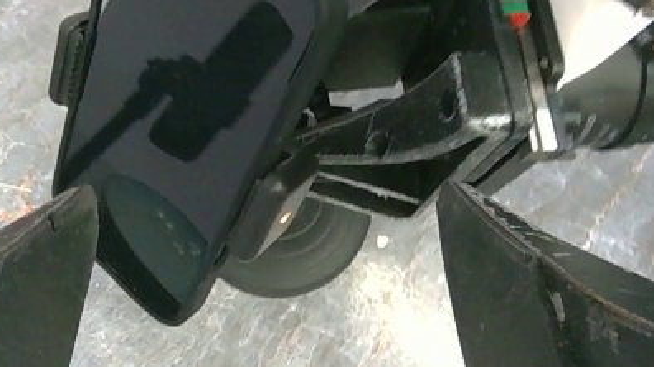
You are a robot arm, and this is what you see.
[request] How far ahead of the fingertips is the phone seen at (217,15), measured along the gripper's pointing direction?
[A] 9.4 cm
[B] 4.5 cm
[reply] [B]
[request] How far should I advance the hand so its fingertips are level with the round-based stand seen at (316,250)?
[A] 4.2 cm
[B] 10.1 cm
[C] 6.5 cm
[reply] [B]
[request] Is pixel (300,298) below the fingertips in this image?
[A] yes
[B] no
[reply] [A]
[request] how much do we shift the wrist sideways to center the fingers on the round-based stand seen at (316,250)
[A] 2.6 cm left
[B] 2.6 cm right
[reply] [B]
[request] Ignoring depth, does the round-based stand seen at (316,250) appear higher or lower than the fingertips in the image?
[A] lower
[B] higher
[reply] [A]
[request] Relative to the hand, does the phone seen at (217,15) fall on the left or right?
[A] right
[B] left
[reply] [B]
